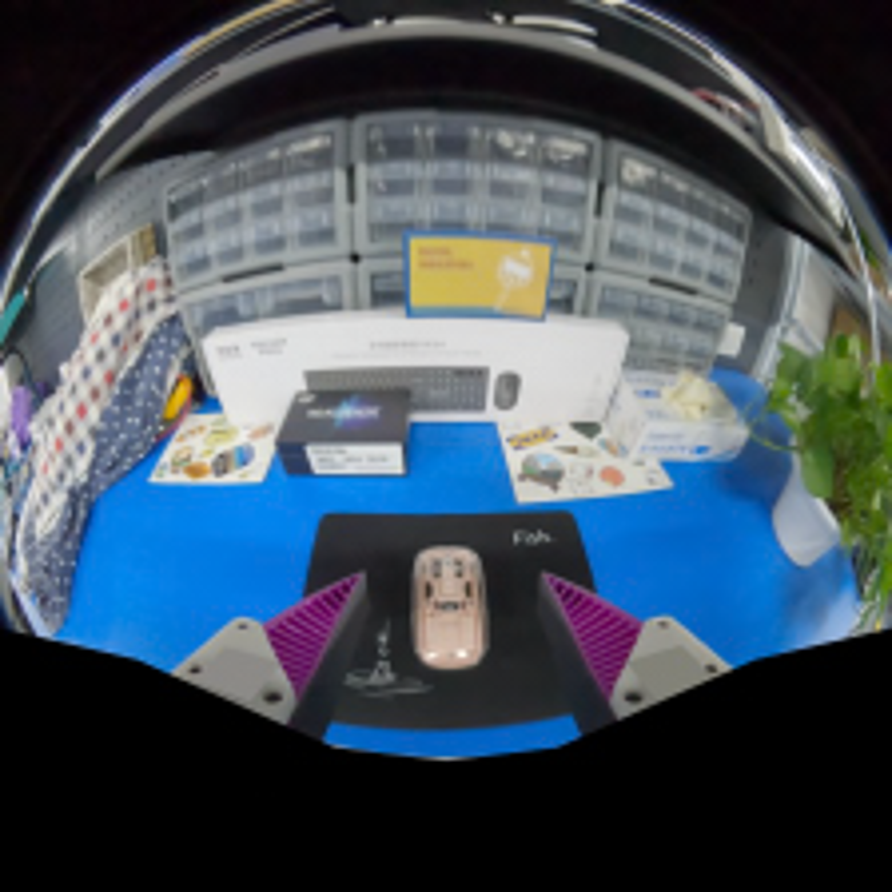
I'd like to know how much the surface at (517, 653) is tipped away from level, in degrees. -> Approximately 1 deg
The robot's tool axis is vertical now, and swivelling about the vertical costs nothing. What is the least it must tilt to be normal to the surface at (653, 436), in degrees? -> Approximately 89 deg
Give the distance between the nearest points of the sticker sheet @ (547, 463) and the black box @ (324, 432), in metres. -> Approximately 0.115 meters
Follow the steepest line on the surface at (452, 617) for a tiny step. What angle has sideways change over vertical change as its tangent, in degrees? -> Approximately 86 deg
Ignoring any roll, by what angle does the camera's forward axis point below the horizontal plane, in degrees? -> Approximately 43 deg
